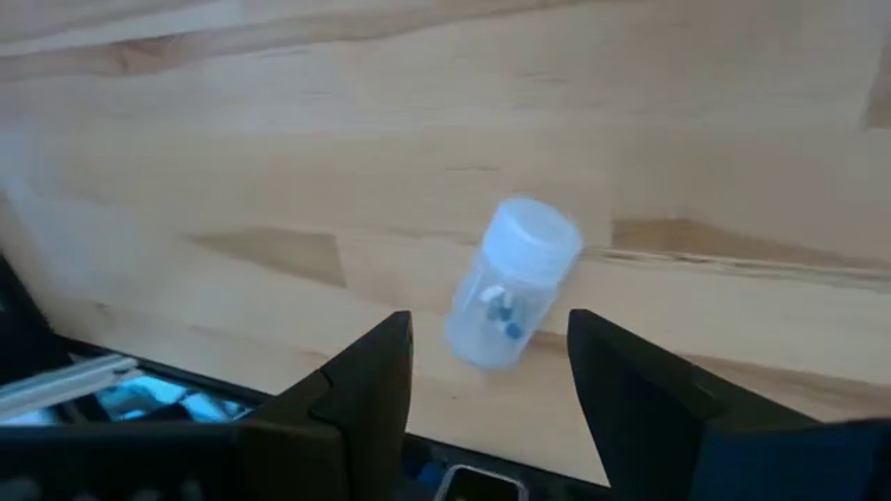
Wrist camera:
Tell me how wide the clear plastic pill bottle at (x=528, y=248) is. 1.4 inches
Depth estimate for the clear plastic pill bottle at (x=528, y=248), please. 6.7 inches
